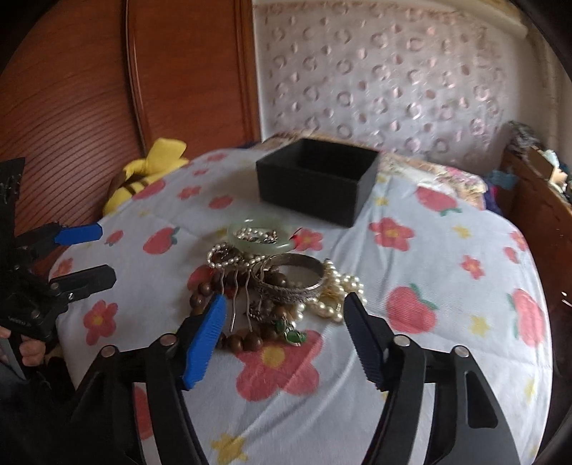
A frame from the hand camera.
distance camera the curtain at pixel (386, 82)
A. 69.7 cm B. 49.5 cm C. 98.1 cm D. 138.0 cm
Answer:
D
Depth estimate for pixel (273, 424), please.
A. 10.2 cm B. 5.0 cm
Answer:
A
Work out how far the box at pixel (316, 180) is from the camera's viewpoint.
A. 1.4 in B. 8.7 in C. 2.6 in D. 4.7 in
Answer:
B
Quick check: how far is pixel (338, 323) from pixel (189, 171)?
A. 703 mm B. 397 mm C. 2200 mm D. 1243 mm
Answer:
B
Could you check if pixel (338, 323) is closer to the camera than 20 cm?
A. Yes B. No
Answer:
A
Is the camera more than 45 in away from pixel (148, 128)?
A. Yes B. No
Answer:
B
